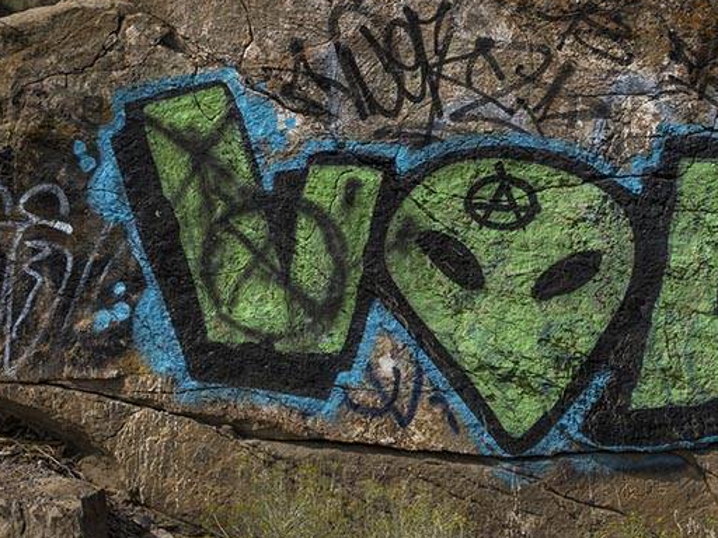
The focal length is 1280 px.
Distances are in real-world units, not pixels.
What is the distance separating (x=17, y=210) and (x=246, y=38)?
111cm

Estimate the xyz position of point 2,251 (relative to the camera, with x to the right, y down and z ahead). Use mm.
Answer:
(-1380, -75, 5107)

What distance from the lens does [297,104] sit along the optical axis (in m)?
4.91

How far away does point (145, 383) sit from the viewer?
5092 millimetres

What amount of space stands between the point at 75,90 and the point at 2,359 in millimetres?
1083

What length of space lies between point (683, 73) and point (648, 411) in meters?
1.28

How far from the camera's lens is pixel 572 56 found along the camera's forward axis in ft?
15.6

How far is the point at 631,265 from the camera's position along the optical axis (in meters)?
4.77

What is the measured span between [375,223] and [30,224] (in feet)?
4.41

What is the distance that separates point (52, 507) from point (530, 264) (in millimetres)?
1931

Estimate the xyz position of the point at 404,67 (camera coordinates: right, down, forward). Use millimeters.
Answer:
(174, -771, 4857)

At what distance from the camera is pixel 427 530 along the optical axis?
4400 mm

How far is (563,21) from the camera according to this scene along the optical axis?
4.76m

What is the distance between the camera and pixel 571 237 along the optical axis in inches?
188

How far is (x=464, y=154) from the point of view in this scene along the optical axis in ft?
15.9

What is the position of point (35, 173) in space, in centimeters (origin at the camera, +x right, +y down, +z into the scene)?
(-125, -38, 507)

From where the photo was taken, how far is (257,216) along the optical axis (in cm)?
497

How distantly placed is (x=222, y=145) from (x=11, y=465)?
1595mm
